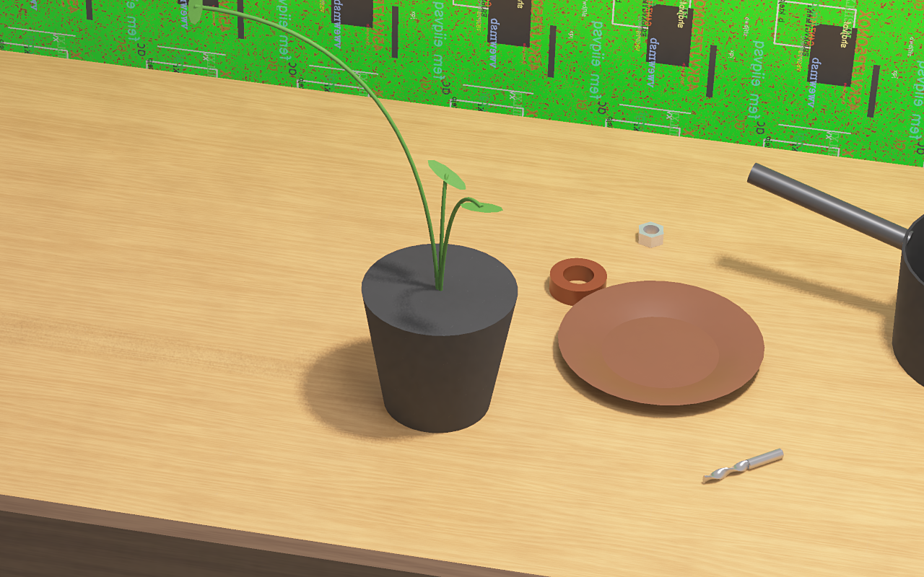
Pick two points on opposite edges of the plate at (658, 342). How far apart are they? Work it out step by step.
Physical size ≈ 20.4 cm
Endpoints: (559, 342), (763, 342)
Size in the image = 763 - 559 = 204 px
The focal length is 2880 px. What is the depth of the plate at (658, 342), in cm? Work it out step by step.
Depth = focal length × physical size / size in the image = 2880 × 20.4 / 204 = 288.0 cm
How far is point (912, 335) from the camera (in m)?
2.826
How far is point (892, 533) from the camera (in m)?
2.659
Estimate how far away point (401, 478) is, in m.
2.706
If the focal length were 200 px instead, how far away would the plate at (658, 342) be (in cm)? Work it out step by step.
Depth = focal length × physical size / size in the image = 200 × 20.4 / 204 = 20.0 cm
